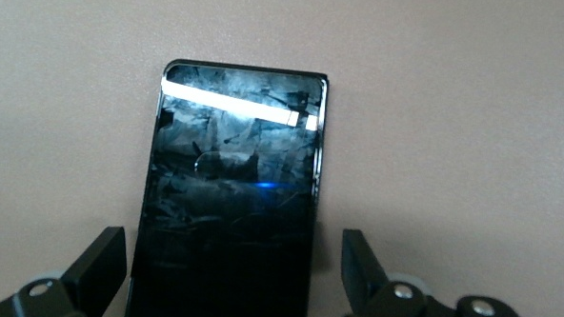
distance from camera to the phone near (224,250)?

about 14.7 cm

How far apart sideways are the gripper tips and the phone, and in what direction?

left: 0.4 cm

